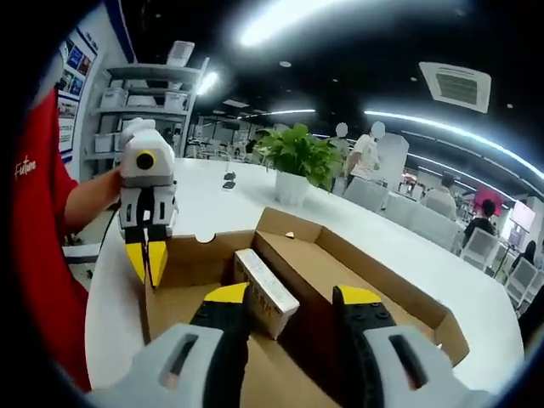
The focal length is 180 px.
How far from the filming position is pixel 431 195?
1934mm

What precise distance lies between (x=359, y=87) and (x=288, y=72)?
1.526m

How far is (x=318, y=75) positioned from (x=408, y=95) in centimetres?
186.1

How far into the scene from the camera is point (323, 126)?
196.68 inches

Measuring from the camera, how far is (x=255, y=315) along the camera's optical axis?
0.205 meters

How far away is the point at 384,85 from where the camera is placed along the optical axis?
2.414 metres

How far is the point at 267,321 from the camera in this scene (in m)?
0.183

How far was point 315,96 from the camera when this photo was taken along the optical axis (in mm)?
3845

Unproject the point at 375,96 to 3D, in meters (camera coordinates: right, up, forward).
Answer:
(1.902, 2.356, 2.941)

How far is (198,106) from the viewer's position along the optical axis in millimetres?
4202

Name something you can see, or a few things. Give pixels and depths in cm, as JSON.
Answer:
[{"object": "small carton", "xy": [268, 289], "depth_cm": 18.3}, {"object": "green potted plant", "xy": [297, 161], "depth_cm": 68.0}, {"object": "box", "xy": [374, 280], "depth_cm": 25.2}, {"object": "tabletop", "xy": [212, 204], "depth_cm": 54.9}]

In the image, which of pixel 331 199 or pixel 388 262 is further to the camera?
pixel 331 199

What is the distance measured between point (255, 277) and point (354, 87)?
4.009 m

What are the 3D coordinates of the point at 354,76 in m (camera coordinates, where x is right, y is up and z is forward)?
(1.271, 2.452, 2.515)

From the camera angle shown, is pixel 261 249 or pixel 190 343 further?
pixel 261 249

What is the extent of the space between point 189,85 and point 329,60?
2.324m

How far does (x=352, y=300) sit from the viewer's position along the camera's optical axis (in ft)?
0.246

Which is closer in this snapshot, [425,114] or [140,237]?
[140,237]
